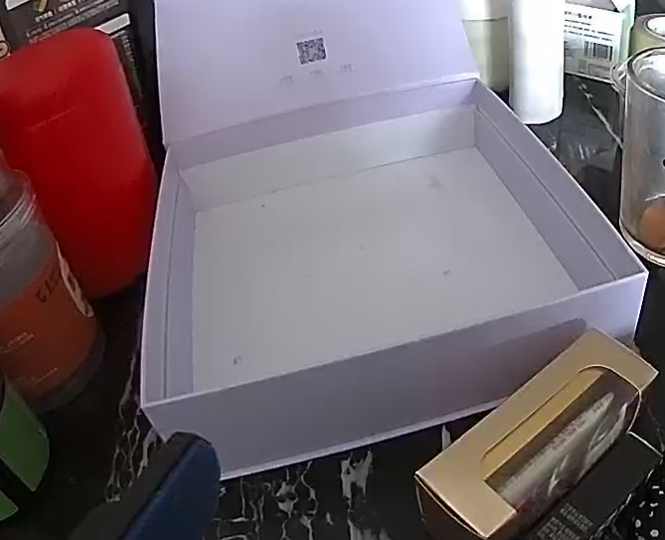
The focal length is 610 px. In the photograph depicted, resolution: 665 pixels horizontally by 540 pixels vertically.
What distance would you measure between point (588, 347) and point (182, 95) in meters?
0.31

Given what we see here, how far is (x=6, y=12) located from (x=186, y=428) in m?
0.31

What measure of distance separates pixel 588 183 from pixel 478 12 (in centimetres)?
16.8

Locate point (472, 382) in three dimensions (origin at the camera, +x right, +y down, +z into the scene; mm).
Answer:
(59, 49, 254)

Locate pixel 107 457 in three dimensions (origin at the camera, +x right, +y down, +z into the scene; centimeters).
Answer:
(-11.7, 9.3, 28.6)

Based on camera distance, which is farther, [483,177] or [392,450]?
[483,177]

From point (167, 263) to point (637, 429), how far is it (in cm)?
25.3

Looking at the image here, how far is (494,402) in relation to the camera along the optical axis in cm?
26.6

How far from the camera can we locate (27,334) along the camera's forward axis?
0.941ft

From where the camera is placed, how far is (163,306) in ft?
0.99

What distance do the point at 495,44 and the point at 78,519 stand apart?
0.44m

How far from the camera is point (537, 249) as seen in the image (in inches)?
13.28

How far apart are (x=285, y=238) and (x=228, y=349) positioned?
0.303ft

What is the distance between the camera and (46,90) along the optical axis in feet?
0.97

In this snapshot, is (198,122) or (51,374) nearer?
(51,374)

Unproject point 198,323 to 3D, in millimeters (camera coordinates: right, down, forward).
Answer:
(-78, 30, 344)

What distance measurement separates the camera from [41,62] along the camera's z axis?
1.012 feet

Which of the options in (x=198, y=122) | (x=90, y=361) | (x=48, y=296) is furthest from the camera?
(x=198, y=122)

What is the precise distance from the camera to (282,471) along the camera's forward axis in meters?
0.27

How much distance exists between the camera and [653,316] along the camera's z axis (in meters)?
0.29

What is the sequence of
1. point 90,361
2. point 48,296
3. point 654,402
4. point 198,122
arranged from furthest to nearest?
point 198,122, point 90,361, point 48,296, point 654,402

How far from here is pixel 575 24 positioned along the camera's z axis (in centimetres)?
48.0

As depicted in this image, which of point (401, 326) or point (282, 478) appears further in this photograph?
point (401, 326)
